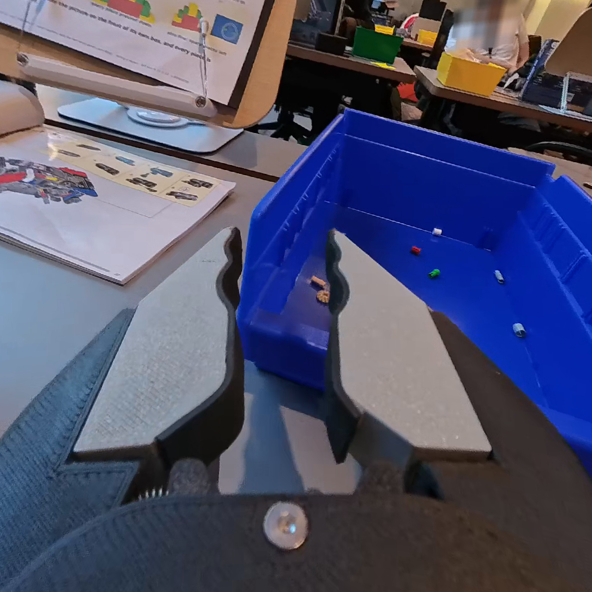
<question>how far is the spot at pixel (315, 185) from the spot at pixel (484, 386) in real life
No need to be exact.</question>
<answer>23cm</answer>
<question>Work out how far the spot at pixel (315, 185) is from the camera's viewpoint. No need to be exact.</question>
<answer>28cm</answer>
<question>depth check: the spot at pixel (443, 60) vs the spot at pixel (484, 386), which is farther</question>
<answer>the spot at pixel (443, 60)</answer>
